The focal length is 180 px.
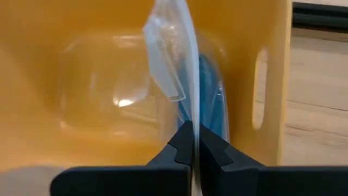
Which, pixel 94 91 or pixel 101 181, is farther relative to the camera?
pixel 94 91

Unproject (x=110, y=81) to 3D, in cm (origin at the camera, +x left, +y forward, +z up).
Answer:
(9.4, 24.4, 2.4)

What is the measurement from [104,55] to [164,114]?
0.389ft

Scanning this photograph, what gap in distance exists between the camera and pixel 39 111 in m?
0.23

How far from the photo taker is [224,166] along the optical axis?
0.188ft

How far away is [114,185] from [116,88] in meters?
0.22

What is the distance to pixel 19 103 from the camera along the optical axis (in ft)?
0.68

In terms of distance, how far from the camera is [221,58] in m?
0.22

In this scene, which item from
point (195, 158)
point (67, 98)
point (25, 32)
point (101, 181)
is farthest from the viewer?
point (67, 98)

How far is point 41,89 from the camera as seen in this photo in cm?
23.4

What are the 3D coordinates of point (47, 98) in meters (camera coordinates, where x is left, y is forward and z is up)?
(0.181, 0.242, 0.001)

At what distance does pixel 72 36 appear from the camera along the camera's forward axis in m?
0.24

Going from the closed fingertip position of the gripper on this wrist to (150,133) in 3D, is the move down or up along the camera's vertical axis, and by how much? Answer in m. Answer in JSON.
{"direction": "down", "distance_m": 0.030}

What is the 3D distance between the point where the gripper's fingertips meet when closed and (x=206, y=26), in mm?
150

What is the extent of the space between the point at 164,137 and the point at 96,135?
3.88 inches

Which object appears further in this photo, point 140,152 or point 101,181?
point 140,152

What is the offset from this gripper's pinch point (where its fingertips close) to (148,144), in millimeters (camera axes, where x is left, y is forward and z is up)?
(49, 127, -44)

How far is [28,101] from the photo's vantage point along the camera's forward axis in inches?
8.60

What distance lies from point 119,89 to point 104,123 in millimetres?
51

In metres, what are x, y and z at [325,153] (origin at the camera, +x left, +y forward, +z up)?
(-0.177, 0.208, -0.066)

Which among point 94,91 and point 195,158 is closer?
point 195,158

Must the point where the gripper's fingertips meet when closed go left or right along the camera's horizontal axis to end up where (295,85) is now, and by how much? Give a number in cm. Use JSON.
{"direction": "right", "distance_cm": 13.5}

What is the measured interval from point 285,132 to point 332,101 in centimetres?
6.5

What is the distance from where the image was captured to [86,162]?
231 mm

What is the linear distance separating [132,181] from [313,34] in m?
0.27

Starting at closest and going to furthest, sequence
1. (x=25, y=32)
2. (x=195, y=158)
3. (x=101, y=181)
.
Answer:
1. (x=101, y=181)
2. (x=195, y=158)
3. (x=25, y=32)

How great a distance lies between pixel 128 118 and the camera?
0.788 ft
